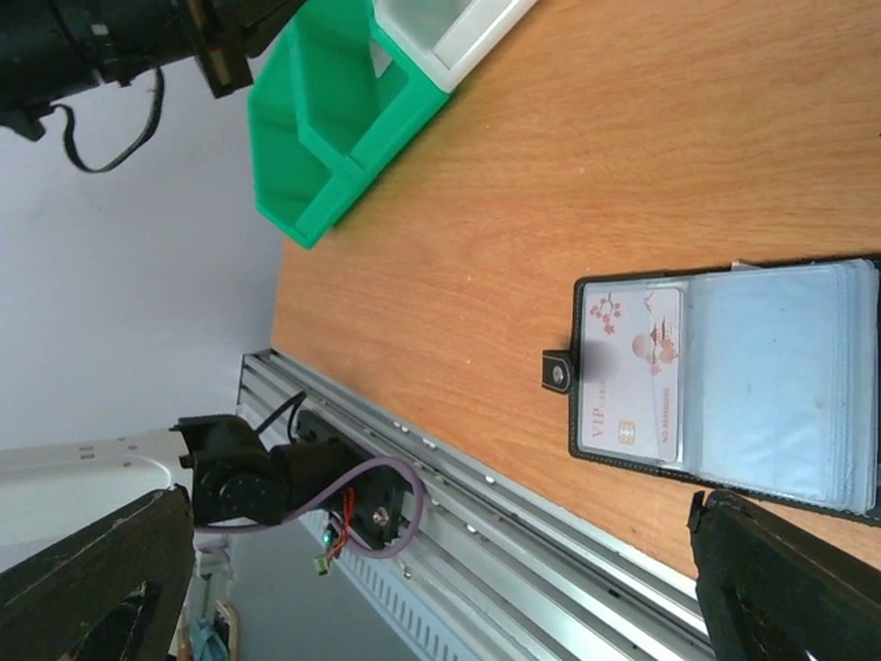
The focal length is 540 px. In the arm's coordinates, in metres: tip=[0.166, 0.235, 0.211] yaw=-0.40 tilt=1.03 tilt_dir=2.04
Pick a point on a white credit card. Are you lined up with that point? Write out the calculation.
White credit card: pixel (631, 329)
Where the gripper would land, going straight down: (822, 454)
Offset right in the image ≈ -0.082 m
Offset up in the image ≈ 0.059 m
Image right, in the arm's axes = (cos(yaw), sin(yaw)) = (cos(-0.40), sin(-0.40)) = (0.921, -0.389)
Image up, in the arm's axes = (-sin(yaw), cos(yaw)) = (0.389, 0.921)
Move = offset right × image right + offset up × image up = -0.082 × (0.921, -0.389) + 0.059 × (0.389, 0.921) = (-0.053, 0.086) m
New position = tip + move = (0.166, 0.235) + (-0.053, 0.086) = (0.113, 0.321) m
Length of the move = √((-0.053)² + 0.086²) = 0.101 m
Lined up (within 0.02 m)? 0.101 ≥ 0.02, so no
